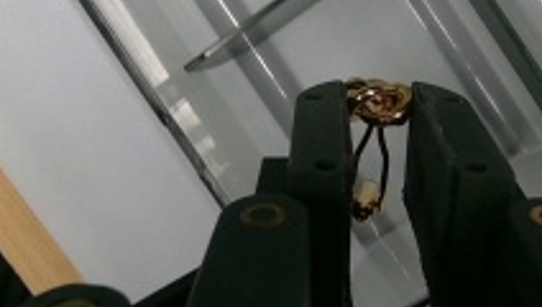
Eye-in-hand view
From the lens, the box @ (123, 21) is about 14.3 cm away.
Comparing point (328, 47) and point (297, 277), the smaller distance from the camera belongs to point (297, 277).
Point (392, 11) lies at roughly 13.0 cm from the camera.
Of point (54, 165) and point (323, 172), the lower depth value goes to point (323, 172).
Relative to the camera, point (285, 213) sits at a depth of 7.3 cm.
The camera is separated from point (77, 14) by 14.9 cm.
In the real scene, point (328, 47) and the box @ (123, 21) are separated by 5.2 cm, point to point.
